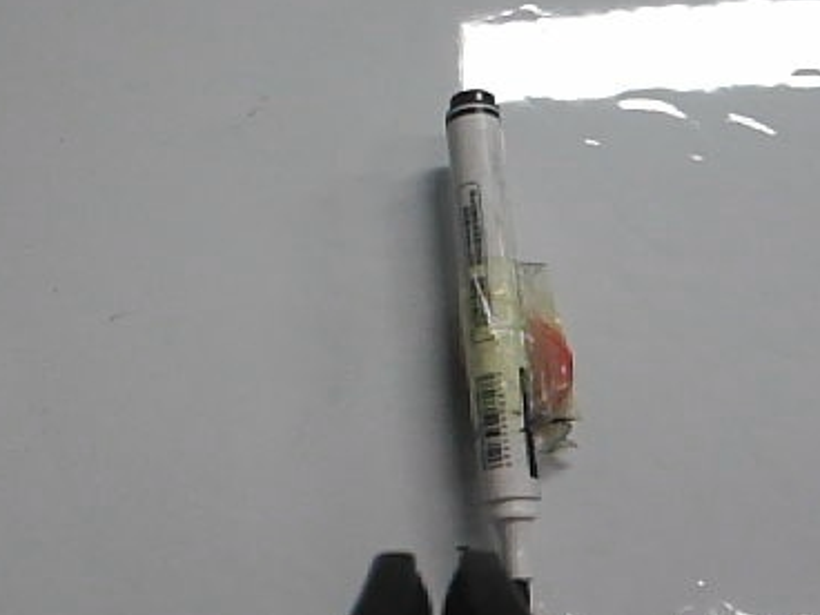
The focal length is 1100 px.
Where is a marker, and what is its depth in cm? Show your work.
Position in the image: (486, 261)
Endpoints: (461, 348), (523, 341)
Size in pixels = √((523 - 461)² + (348 - 341)²) = 62 px
True size ≈ 1.6 cm
Depth = focal length · true size / size in pixels = 1100 · 1.6 / 62 = 28.4 cm
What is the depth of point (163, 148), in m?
0.315
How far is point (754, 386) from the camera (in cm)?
30.1
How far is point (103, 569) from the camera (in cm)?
27.8
